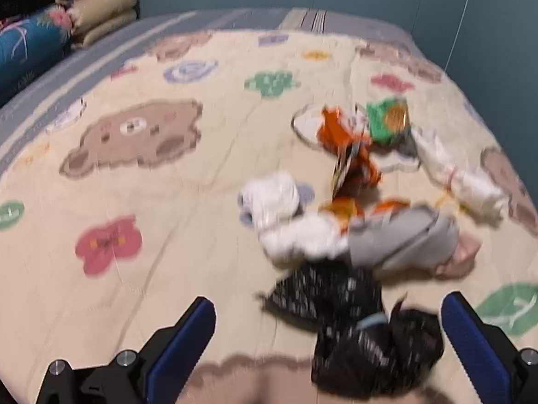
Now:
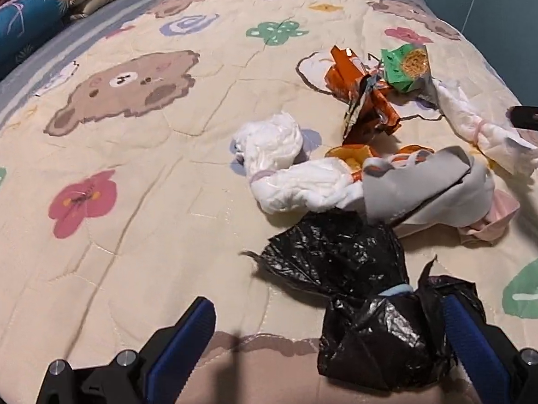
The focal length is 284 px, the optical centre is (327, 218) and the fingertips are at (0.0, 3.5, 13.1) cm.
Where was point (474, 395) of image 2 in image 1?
[448, 399]
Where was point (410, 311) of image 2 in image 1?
[384, 337]
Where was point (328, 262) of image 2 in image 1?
[323, 299]
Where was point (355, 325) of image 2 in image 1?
[338, 347]
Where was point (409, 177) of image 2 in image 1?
[384, 232]
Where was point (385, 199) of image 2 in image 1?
[365, 251]
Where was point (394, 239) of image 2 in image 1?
[371, 283]
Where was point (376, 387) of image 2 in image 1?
[357, 394]
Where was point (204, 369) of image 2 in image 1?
[227, 383]
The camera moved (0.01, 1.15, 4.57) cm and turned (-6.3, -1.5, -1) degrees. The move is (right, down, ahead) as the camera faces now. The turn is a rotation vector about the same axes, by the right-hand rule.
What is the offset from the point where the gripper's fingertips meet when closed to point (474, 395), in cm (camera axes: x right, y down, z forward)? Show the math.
Same point in image 1: (448, 399)
Lens distortion: too large to triangulate
Depth: about 11.8 cm
Right of the camera: about 8.1 cm
Down from the camera: about 9.7 cm
From the fingertips = (right, down, depth) - fingertips = (8.1, 9.7, 11.8) - (0.0, 3.5, 13.1) = (8.1, 6.2, -1.3) cm
Is that point where the fingertips would close? no
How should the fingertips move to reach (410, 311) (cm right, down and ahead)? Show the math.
Same point in image 1: (384, 337)
Lens distortion: too large to triangulate
Depth: about 11.4 cm
Right of the camera: about 3.6 cm
Down from the camera: about 4.0 cm
From the fingertips = (right, down, depth) - fingertips = (3.6, 4.0, 11.4) - (0.0, 3.5, 13.1) = (3.6, 0.5, -1.7) cm
Is that point where the fingertips would close? maybe
